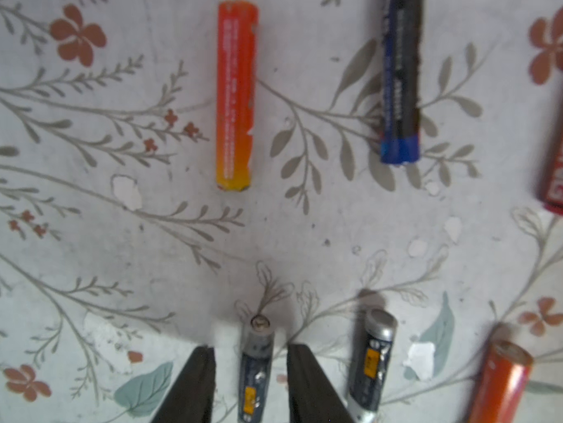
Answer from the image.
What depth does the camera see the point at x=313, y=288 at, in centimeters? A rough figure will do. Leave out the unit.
10

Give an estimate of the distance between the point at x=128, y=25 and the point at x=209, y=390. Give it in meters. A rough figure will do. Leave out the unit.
0.10

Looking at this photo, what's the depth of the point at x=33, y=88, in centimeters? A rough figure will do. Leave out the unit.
7

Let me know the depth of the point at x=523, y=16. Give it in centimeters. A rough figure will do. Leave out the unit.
7

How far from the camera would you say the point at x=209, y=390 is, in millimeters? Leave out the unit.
88

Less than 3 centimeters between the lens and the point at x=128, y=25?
No.

